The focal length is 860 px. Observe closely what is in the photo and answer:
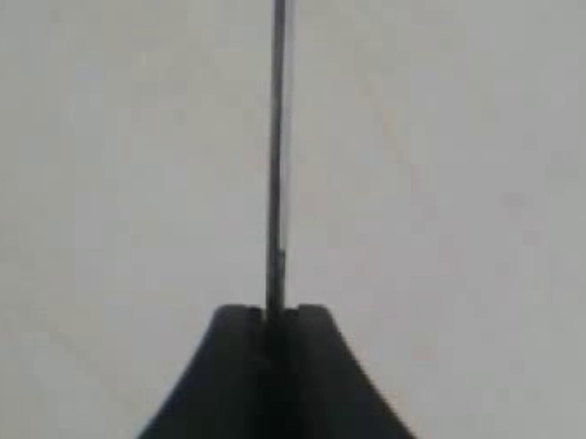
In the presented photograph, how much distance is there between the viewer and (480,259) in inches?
9.85

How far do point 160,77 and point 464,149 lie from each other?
0.089 meters

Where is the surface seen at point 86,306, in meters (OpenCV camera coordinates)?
(-0.063, 0.026, 0.265)

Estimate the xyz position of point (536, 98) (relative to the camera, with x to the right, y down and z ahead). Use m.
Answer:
(0.067, -0.033, 0.236)

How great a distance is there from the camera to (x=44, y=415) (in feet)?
0.905

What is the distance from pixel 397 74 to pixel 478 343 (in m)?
0.082

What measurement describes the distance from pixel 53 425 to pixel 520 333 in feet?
0.476

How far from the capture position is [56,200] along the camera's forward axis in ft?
0.840

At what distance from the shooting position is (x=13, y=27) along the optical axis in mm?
243

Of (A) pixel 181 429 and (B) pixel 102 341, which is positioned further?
(B) pixel 102 341

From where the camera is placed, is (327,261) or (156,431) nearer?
(156,431)

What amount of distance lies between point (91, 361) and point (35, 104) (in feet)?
0.265

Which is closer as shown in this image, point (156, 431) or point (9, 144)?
point (156, 431)

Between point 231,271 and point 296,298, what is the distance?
21 mm

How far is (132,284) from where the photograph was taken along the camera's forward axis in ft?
0.857

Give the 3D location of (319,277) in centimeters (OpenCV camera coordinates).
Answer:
(0.8, 1.7, 25.6)

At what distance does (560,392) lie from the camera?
25.9cm

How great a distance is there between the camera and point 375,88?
9.42 inches

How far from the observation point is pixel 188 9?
0.779 feet

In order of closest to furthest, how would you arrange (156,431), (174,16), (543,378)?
(156,431) < (174,16) < (543,378)

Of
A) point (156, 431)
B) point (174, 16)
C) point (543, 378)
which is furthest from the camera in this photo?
point (543, 378)

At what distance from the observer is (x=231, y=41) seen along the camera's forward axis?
239mm
